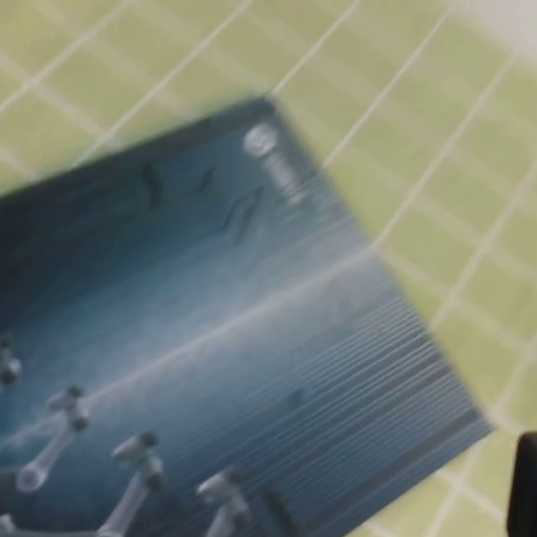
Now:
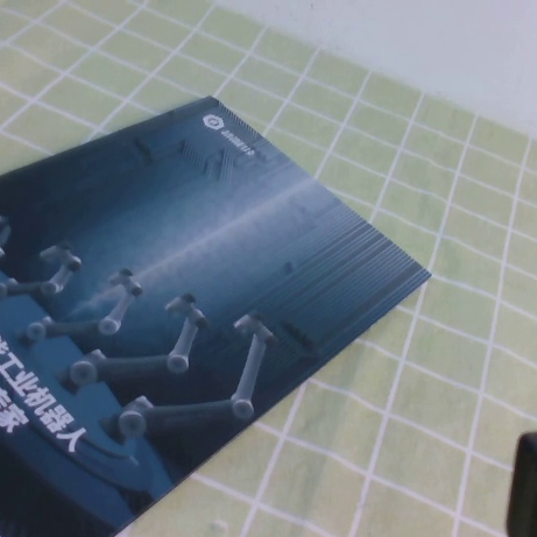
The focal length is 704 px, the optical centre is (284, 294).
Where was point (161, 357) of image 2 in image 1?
[87, 534]
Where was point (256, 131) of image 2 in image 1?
[316, 158]
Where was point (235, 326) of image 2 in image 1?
[199, 491]
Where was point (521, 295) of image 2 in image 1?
out of view
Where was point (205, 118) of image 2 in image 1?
[250, 133]
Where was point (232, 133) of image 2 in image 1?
[282, 159]
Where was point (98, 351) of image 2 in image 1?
[7, 517]
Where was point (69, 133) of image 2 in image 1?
[61, 145]
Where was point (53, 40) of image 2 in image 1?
out of view
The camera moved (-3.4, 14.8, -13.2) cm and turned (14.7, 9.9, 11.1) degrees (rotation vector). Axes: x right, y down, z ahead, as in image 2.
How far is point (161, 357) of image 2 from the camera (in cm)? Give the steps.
In image 1: (87, 534)
Lens distortion: small
With the camera's turn undone = (87, 534) rotated by (-14.7, -9.9, -11.1) degrees = (-11, 843)
Parallax in y = 843 - 357 = 486 px
Pixels from centre = 843 - 294 = 549 px
Depth = (focal length * move down - pixels from centre * move ahead) / parallax = (704 * 14.8 - 549 * (-13.2)) / 486 = (10419.2 - (-7246.8)) / 486 = 17666 / 486 = 36.3 cm
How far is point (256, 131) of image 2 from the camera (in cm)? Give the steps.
In image 1: (316, 158)
Lens distortion: small
With the camera's turn undone = (316, 158) rotated by (-14.7, -9.9, -11.1) degrees = (185, 348)
Parallax in y = 348 - 131 = 217 px
Pixels from centre = 348 - 294 = 54 px
Depth = (focal length * move down - pixels from centre * move ahead) / parallax = (704 * 14.8 - 54 * (-13.2)) / 217 = (10419.2 - (-712.8)) / 217 = 11132 / 217 = 51.3 cm
